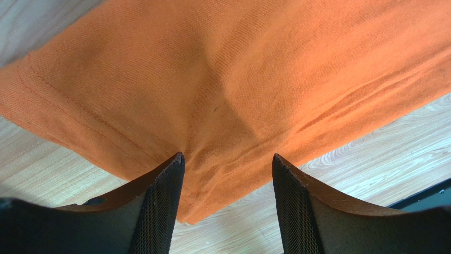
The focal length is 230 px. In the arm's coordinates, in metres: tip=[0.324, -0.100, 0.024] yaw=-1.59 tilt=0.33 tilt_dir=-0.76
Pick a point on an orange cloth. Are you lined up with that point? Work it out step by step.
Orange cloth: at (229, 81)
Going straight down, the gripper lands at: (225, 151)
Offset right in the picture ≈ 0.002 m
Offset up in the picture ≈ 0.050 m
Picture right, in the arm's axes = (cos(yaw), sin(yaw)) = (cos(-1.59), sin(-1.59)) = (-0.019, -1.000)
Picture up, in the arm's axes = (-sin(yaw), cos(yaw)) = (1.000, -0.019)
Move = offset right * picture right + offset up * picture up = 0.002 * (-0.019, -1.000) + 0.050 * (1.000, -0.019) = (0.050, -0.003) m
Target = tip + move = (0.324, -0.100) + (0.050, -0.003) = (0.374, -0.103) m
Distance to move = sqrt(0.050^2 + (-0.003)^2) = 0.050 m
Lined up (within 0.02 m)? 0.050 >= 0.02, so no
